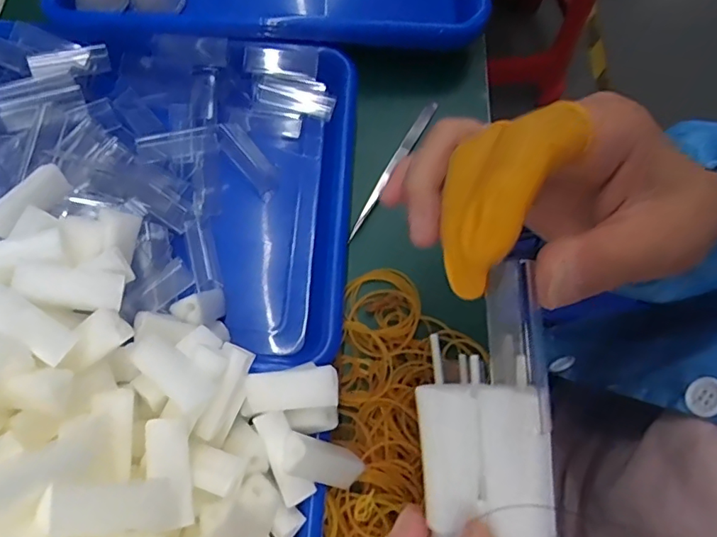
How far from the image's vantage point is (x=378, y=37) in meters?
0.405

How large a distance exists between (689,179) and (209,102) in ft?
0.945

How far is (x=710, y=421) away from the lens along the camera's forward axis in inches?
11.04

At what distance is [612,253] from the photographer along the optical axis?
0.586 feet

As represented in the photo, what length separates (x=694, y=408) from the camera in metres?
0.287

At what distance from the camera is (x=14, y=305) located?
20.4cm

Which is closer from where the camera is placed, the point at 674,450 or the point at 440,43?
the point at 674,450

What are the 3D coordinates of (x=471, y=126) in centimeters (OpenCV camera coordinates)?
(4.2, -5.5, 20.8)

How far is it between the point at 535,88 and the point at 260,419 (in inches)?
43.54

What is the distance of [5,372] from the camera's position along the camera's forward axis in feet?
0.626

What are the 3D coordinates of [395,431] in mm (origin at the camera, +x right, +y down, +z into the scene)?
(19, 91, 302)

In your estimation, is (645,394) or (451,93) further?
(451,93)

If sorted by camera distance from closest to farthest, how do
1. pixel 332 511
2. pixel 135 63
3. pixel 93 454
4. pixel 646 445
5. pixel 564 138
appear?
pixel 564 138
pixel 93 454
pixel 332 511
pixel 646 445
pixel 135 63

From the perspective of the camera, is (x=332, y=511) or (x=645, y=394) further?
(x=645, y=394)

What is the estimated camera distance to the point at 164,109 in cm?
36.6

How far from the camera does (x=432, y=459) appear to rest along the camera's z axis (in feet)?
0.584

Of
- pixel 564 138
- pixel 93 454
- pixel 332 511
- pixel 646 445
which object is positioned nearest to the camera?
pixel 564 138

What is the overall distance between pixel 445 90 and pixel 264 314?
0.232 meters

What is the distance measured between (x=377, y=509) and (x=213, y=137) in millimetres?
256

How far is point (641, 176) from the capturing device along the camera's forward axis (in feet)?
0.635

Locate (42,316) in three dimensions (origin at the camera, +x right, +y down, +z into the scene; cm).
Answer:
(-13.2, 2.0, 20.9)

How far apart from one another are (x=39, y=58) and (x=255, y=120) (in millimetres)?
160

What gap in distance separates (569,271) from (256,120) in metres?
0.267
